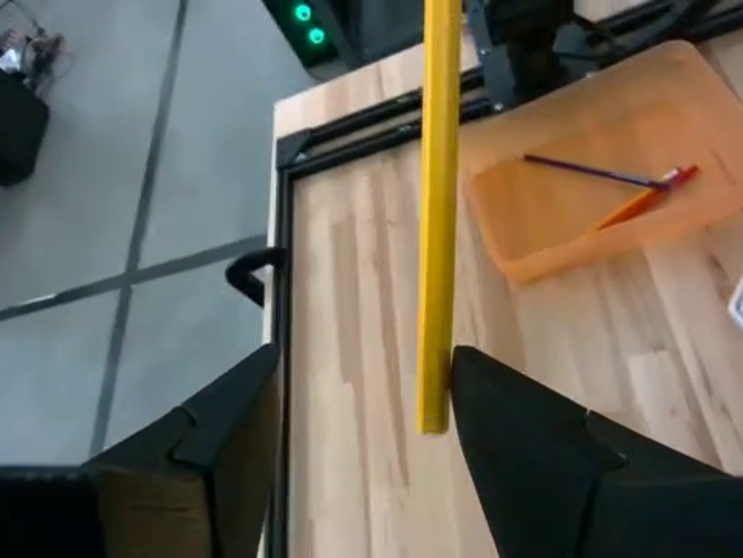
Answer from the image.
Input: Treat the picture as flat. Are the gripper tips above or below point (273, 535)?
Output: In the picture, the gripper tips are above point (273, 535).
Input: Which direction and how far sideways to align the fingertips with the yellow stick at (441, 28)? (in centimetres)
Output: Laterally, the yellow stick at (441, 28) lies away from the gripper tips by 1.2 centimetres right.
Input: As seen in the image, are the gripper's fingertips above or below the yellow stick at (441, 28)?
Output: In the image, the gripper's fingertips are below the yellow stick at (441, 28).
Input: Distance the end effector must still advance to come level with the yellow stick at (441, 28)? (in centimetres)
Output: Looking down the gripper's axis, the fingertips are behind the yellow stick at (441, 28) by 1.5 centimetres.
